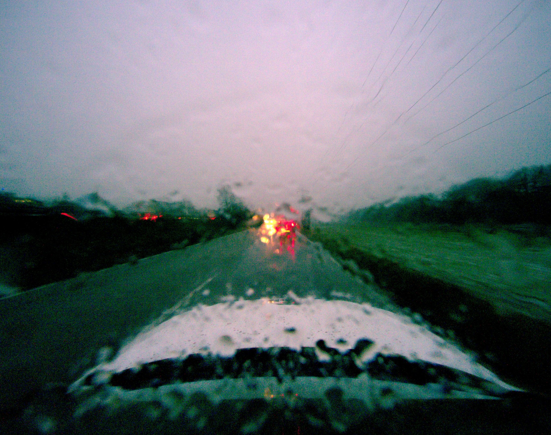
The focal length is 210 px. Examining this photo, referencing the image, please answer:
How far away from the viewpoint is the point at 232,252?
1028cm

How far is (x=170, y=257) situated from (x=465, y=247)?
1479 inches

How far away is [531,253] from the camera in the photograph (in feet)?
76.5

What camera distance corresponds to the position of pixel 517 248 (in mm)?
26149

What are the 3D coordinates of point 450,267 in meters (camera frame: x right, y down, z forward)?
(15.76, 4.41, 18.51)

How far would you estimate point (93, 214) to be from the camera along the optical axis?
22173 mm

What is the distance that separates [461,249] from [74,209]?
44.5 m

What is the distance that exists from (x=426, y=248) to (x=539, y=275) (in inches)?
600

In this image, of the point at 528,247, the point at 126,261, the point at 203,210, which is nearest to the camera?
the point at 126,261

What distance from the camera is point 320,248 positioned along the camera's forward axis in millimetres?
10846

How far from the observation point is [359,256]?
8468 millimetres

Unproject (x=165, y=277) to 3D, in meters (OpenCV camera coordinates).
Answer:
(-3.01, 1.63, 5.90)

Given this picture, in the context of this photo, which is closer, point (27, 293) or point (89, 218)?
point (27, 293)

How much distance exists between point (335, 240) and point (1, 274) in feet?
50.5

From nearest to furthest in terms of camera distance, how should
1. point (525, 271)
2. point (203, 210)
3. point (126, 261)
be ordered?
point (126, 261)
point (525, 271)
point (203, 210)

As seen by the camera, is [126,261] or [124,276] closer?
[124,276]

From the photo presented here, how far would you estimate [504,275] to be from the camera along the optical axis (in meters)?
15.4

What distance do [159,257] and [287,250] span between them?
11.9 m

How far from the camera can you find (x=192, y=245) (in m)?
13.7

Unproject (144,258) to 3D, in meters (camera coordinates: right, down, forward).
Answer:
(-5.42, 1.71, 8.92)

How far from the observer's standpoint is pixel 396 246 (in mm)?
32775

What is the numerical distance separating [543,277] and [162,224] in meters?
39.5

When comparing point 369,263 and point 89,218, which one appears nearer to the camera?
point 369,263
